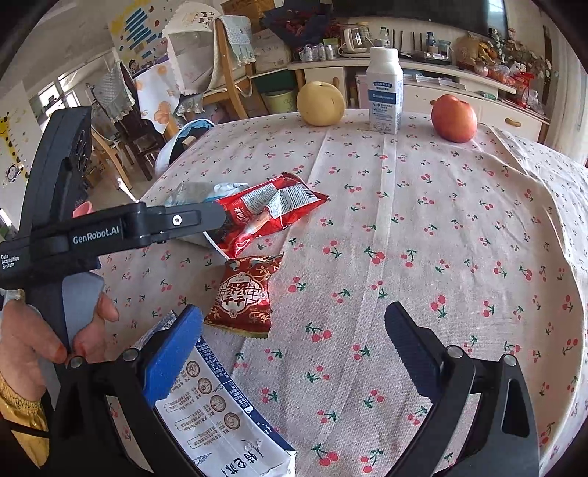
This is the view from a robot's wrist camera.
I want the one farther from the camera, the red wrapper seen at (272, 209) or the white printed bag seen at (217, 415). The red wrapper.
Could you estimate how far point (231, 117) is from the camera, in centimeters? 174 cm.
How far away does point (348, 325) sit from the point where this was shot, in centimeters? 14 cm.
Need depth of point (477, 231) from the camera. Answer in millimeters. 162 mm.
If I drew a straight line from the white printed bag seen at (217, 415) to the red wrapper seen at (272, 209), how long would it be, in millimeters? 167 mm.
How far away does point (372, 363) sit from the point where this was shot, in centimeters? 12 cm.
